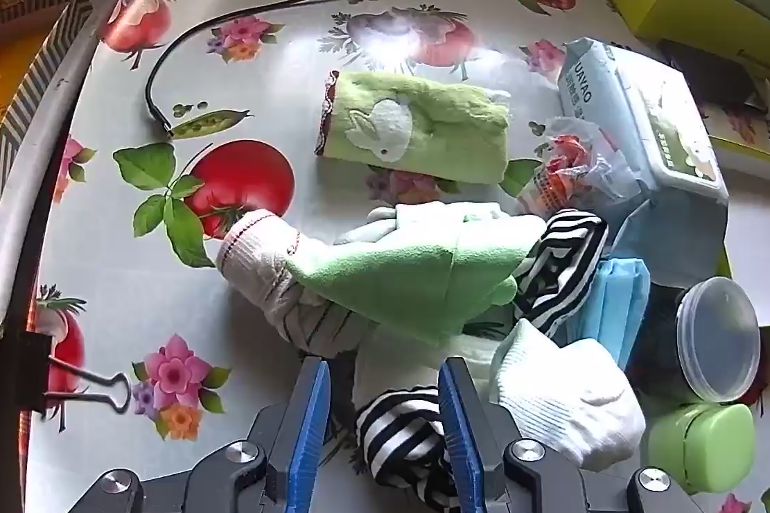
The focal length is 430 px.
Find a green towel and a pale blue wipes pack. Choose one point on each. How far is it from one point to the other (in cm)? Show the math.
Green towel: at (418, 127), depth ≈ 23.5 cm
Pale blue wipes pack: at (637, 109), depth ≈ 21.2 cm
Gap across the image ≈ 13.4 cm
Depth gap = 23.5 − 21.2 = 2.3 cm
Straight-line distance = √(gap across the image² + depth gap²) = √(13.4² + 2.3²) = 13.6 cm
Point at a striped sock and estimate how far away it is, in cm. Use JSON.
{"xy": [408, 439], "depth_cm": 16.9}
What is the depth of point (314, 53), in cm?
28.3
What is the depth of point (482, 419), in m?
0.090
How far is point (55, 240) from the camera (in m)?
0.220
